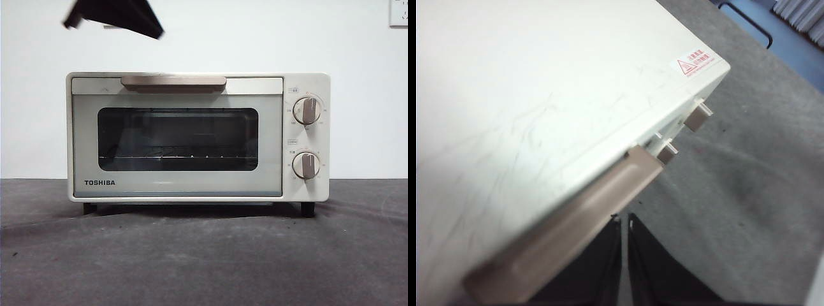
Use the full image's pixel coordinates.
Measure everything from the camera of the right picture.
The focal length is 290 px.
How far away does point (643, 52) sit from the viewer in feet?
0.831

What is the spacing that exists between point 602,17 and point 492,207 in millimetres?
194

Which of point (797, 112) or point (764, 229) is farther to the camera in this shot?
point (797, 112)

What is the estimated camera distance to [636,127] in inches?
8.08

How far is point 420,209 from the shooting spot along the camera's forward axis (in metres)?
0.134

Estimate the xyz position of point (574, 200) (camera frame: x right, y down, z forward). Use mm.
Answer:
(-31, 29, 175)

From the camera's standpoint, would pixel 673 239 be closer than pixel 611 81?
No

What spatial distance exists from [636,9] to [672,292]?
27.9cm

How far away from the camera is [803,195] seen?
0.524 m

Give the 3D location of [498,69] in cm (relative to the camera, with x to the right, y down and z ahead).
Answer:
(-8.3, -5.5, 19.2)

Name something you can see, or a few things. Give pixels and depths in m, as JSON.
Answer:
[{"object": "handle", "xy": [576, 217], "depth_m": 0.169}]

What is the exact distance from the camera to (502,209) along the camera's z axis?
14.6 centimetres

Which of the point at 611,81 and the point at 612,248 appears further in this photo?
the point at 611,81

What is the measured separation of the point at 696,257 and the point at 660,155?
147 millimetres

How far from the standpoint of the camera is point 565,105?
0.640 feet

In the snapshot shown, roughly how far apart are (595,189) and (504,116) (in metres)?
0.070

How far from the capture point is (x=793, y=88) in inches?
28.46

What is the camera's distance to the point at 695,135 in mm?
519
